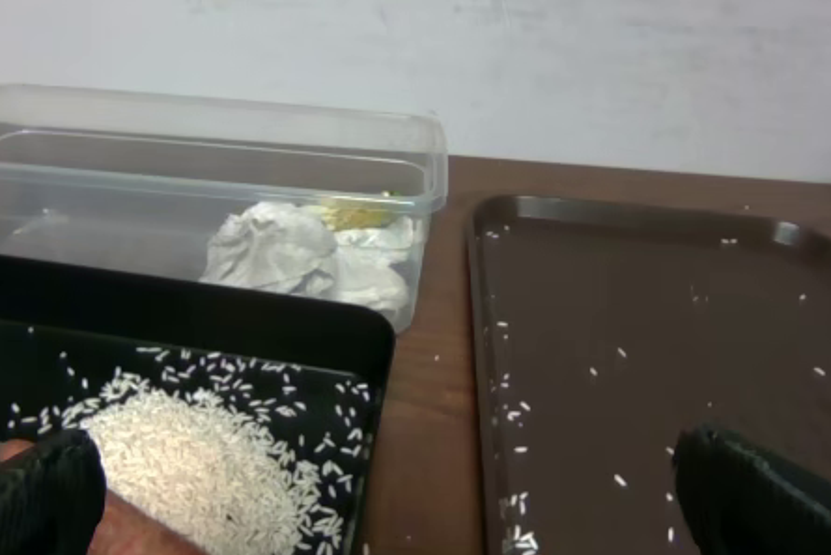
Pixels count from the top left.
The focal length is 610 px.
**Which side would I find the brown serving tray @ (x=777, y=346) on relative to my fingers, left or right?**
Right.

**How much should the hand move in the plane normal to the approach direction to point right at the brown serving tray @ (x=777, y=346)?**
Right by 24.9 centimetres / down by 15.4 centimetres.

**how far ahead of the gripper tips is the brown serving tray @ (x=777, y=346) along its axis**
24.4 centimetres.

